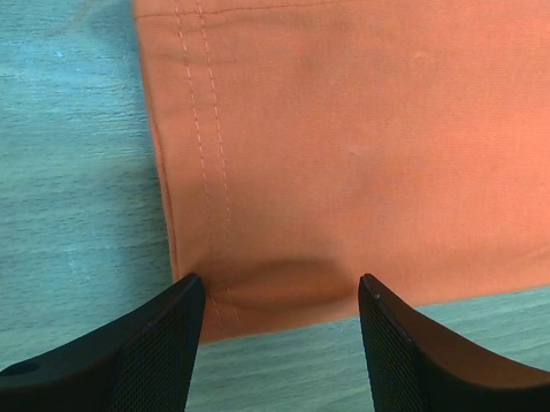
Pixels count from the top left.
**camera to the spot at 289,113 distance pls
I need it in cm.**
approximately 14.2 centimetres

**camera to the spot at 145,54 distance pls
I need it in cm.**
approximately 13.2 centimetres

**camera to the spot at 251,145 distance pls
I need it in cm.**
approximately 14.2 centimetres

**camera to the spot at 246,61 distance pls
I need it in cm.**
approximately 13.6 centimetres

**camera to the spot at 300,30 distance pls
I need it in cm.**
approximately 13.6 centimetres

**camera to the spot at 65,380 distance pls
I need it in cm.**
approximately 6.4 centimetres

